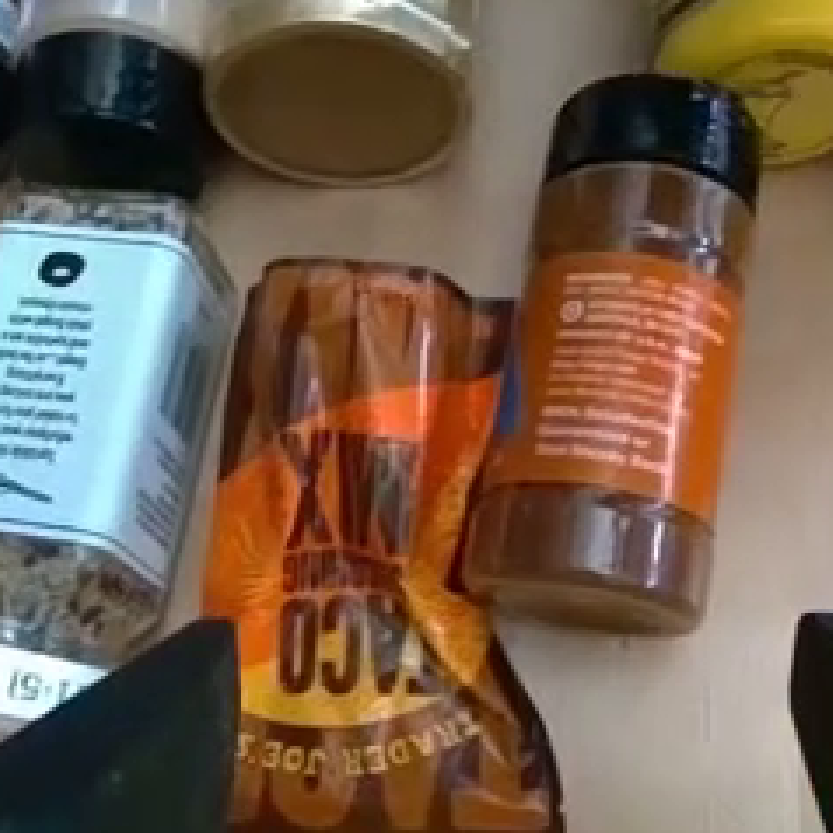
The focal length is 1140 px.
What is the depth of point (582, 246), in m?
0.22
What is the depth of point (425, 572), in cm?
21.8
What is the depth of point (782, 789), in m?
0.22
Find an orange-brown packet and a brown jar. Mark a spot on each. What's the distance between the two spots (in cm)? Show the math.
Orange-brown packet: pixel (397, 803), depth: about 21.0 cm
Brown jar: pixel (593, 516), depth: about 20.0 cm
Difference in the image plane: about 6.4 cm
Depth difference = 21.0 - 20.0 = 1.0 cm
Total distance = sqrt(difference in the image plane^2 + depth difference^2) = sqrt(6.4^2 + 1.0^2) = 6.5 cm
